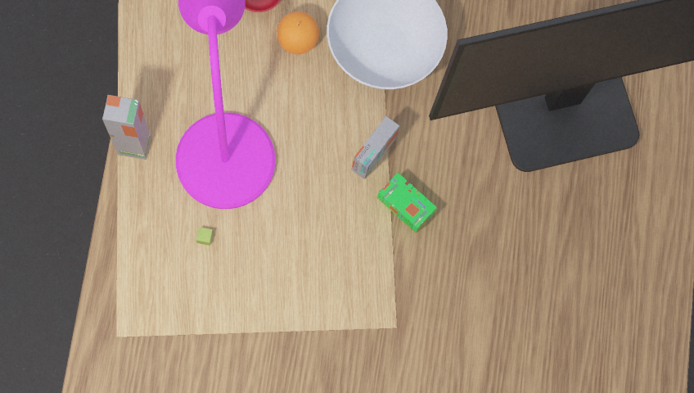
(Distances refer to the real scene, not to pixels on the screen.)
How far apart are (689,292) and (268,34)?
0.803m

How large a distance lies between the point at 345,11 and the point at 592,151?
46.5 centimetres

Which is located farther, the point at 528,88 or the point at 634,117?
the point at 634,117

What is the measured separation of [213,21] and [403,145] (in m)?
0.421

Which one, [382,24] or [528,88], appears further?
[382,24]

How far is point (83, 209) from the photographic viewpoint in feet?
8.627

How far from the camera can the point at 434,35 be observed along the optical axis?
203.8cm

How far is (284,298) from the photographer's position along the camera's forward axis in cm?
194.7

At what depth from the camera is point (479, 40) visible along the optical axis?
158.7 centimetres

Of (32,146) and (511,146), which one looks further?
(32,146)

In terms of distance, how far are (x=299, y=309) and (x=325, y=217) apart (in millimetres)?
154

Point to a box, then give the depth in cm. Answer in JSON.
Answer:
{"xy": [375, 147], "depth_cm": 194.0}

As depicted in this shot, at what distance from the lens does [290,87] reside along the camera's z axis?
2036mm

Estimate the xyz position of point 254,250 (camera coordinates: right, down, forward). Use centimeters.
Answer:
(-14.6, 8.6, 196.3)

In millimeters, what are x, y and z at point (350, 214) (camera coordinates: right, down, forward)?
(6, 28, 1987)

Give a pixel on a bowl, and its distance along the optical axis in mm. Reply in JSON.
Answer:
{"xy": [387, 40], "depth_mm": 2061}

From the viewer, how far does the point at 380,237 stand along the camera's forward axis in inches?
77.96

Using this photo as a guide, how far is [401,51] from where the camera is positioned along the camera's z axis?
2.057 metres

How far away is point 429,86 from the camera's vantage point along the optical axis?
2051mm
